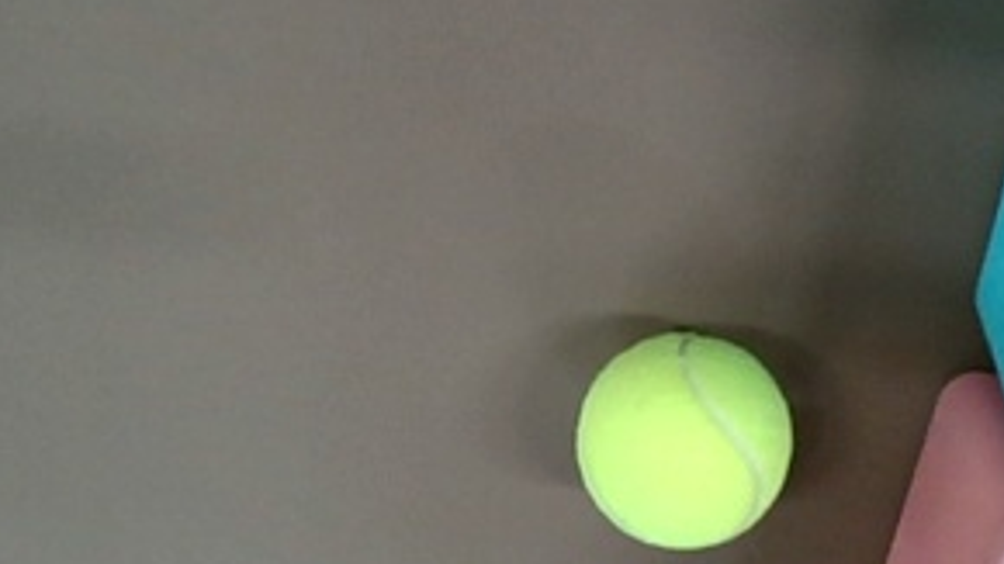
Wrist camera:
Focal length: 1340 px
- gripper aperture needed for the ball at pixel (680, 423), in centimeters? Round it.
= 6
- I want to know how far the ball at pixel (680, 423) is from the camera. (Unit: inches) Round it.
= 15
